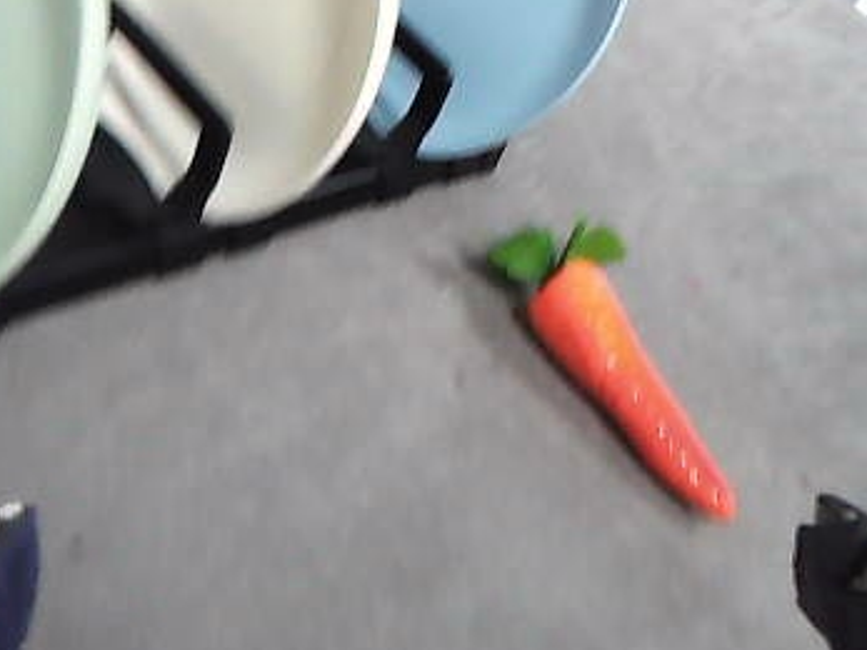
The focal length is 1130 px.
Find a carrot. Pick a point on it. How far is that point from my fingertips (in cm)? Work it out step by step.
Where the fingertips would meet: pixel (425, 538), depth ≈ 13.3 cm
Carrot: pixel (575, 313), depth ≈ 54.5 cm
Forward = object depth − fingertip depth = 54.5 − 13.3 = 41.2 cm
Right of the fingertips ≈ 7.2 cm
Down from the fingertips ≈ -2.5 cm
Total distance = √(forward² + right² + down²) = √(41.2² + 7.2² + (-2.5)²) = 41.9 cm
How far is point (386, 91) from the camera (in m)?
0.607
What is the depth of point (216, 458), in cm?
45.3
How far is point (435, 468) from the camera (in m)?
0.488
